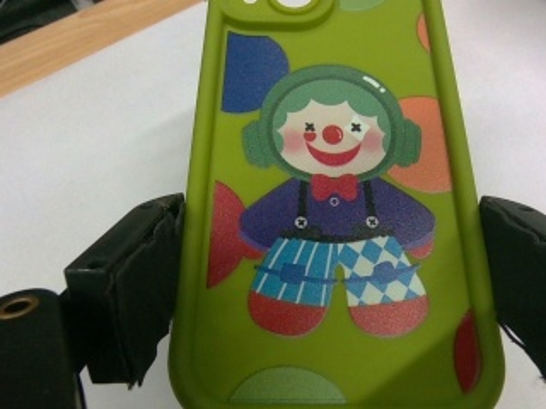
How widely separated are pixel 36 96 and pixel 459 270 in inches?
10.55

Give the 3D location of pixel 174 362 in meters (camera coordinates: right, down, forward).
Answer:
(-0.020, 0.032, 0.077)

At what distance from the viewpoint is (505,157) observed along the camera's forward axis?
178 mm

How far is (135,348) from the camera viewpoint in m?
0.066

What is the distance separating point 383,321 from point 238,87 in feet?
0.225

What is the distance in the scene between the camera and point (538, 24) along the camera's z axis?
8.68 inches

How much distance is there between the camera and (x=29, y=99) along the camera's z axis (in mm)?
245

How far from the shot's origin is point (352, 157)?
91mm

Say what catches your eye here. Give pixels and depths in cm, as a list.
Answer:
- green phone (330,212): 8.6 cm

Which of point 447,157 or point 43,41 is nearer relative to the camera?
point 447,157

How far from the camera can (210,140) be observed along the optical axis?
9.4 cm

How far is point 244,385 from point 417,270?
0.145 ft

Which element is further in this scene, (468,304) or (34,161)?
(34,161)

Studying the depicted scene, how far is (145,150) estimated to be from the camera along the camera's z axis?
21.1 centimetres

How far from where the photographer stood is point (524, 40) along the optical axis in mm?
216

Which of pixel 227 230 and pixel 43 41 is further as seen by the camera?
pixel 43 41

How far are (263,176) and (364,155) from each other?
0.025 meters

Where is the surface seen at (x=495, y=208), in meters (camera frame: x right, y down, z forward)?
(0.049, 0.001, 0.078)
